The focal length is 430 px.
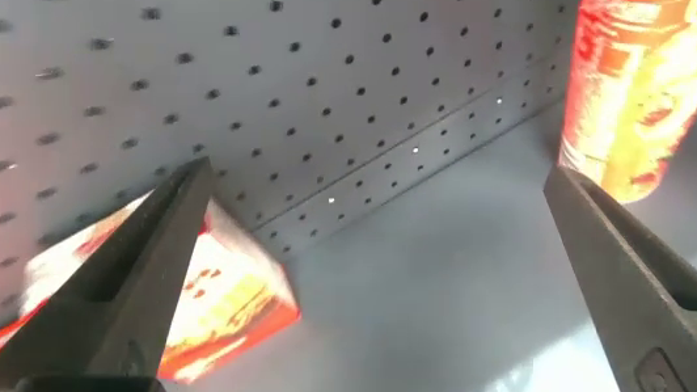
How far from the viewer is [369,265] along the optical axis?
0.33 meters

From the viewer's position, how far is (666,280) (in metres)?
0.09

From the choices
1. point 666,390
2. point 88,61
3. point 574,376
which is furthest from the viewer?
point 574,376

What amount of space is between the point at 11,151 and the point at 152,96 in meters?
0.07

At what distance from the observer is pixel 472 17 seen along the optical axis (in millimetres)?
263

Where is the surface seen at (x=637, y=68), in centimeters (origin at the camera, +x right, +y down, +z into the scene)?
(14.2, -6.3, 21.3)

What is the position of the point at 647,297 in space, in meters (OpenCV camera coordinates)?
(0.059, 0.020, 0.084)

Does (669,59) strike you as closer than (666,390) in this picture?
No

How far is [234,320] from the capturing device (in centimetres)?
28.2

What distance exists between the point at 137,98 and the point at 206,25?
0.05 meters

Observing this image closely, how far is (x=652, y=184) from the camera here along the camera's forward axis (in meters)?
0.29

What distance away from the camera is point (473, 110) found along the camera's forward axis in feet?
1.06

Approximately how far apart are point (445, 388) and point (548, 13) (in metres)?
0.25

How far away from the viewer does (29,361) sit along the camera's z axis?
0.218 feet

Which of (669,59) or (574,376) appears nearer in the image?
(669,59)

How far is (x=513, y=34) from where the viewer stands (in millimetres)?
289

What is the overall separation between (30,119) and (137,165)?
2.08 inches

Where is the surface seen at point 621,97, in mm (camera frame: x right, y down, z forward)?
(145, -52, 229)

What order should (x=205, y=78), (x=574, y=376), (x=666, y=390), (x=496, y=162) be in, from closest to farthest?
1. (x=666, y=390)
2. (x=205, y=78)
3. (x=574, y=376)
4. (x=496, y=162)

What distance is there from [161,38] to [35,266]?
0.15m

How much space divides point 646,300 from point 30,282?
0.964 feet

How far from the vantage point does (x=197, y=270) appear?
0.23 metres

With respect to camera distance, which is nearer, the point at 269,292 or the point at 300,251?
the point at 269,292
